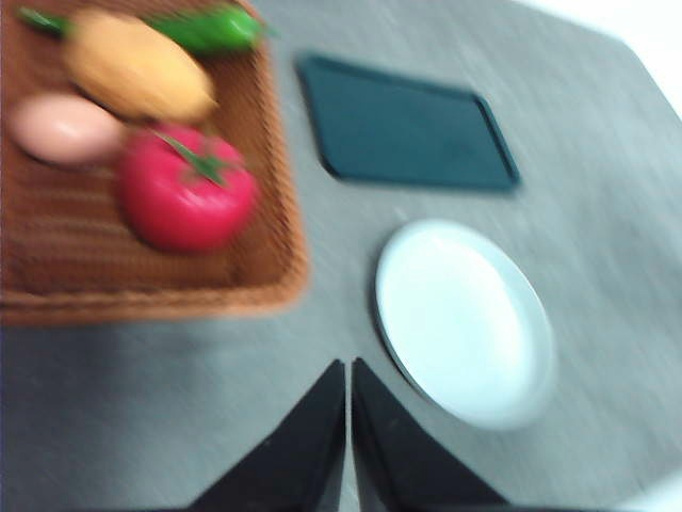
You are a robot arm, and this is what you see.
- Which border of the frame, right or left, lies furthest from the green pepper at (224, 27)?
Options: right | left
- right
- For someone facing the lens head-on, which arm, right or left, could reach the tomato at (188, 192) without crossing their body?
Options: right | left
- right
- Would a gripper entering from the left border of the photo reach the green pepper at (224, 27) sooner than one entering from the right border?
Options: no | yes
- yes
